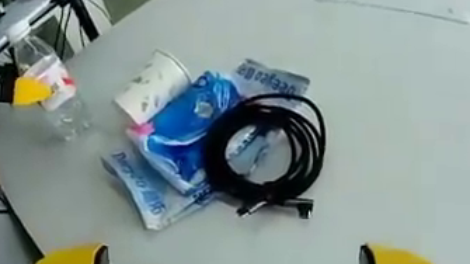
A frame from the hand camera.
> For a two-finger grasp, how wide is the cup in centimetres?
Roughly 4.5 centimeters.
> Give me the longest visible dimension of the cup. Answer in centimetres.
I'd put the cup at 8.3 centimeters.
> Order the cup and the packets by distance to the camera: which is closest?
The packets, it seems.
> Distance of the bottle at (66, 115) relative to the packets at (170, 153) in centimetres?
Straight line: 16.6 centimeters.
